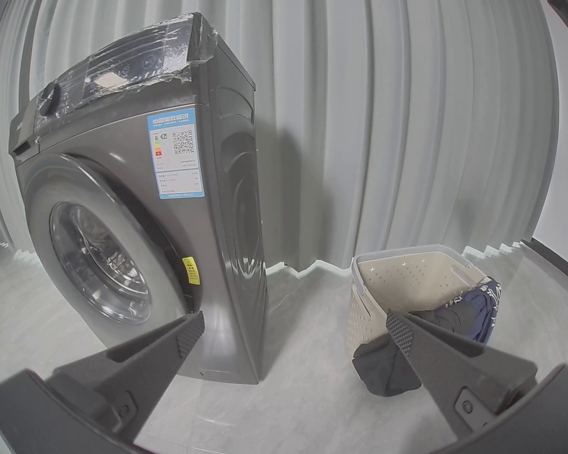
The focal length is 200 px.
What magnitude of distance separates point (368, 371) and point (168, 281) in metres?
0.440

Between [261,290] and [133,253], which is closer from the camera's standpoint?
[133,253]

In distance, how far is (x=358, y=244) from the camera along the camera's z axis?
99.7 centimetres

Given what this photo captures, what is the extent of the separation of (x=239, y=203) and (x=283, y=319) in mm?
567

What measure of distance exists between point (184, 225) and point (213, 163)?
9.5cm

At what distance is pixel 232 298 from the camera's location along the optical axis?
328mm

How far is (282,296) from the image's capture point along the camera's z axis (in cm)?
86.7

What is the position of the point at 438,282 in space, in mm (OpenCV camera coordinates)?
(541, 203, 562)

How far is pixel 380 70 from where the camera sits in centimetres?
60.3

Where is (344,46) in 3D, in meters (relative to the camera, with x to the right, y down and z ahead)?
(0.232, -0.700, 0.555)

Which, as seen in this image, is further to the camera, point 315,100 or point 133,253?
point 315,100

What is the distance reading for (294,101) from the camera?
25.59 inches

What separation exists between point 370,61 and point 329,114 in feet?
0.892

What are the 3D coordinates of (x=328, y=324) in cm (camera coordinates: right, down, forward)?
(17.3, 38.6, 71.9)

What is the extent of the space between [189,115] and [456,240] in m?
1.430

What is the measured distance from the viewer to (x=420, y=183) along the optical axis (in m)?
0.795

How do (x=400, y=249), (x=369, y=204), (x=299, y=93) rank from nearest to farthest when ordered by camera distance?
(x=400, y=249)
(x=299, y=93)
(x=369, y=204)

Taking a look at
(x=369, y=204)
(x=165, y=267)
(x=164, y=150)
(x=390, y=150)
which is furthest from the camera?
(x=369, y=204)

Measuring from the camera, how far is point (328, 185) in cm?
86.0

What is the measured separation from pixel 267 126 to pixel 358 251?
765mm

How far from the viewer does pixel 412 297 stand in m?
0.640

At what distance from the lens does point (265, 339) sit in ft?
2.194

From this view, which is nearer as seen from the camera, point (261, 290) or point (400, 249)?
point (400, 249)
